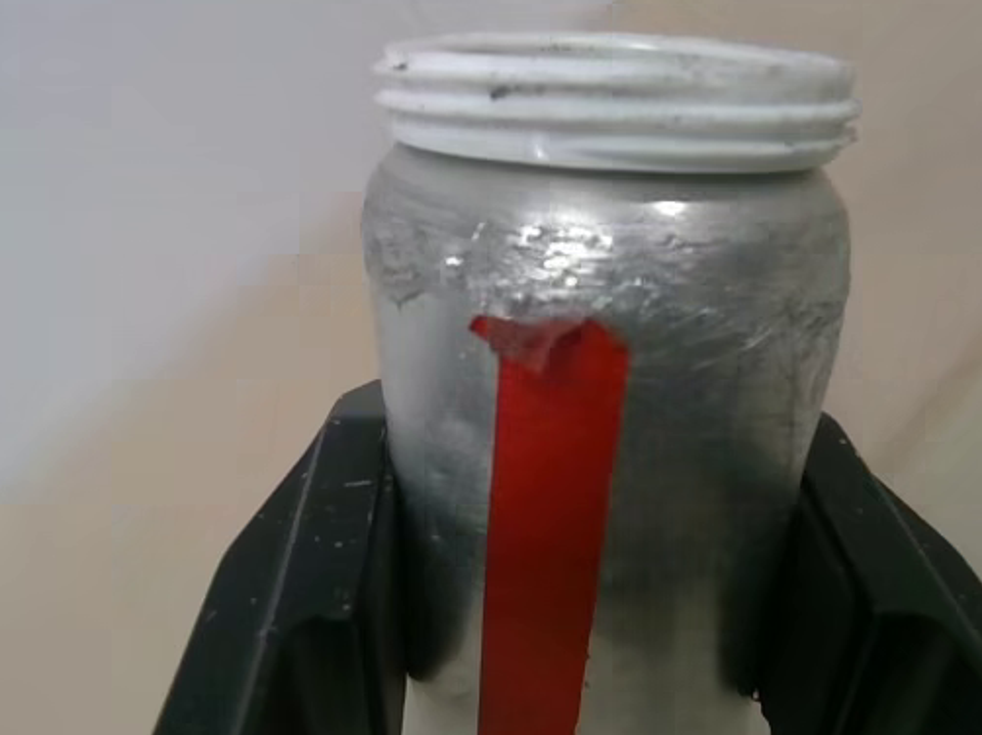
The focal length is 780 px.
| the lid at (x=540, y=98) length | 0.038 meters |
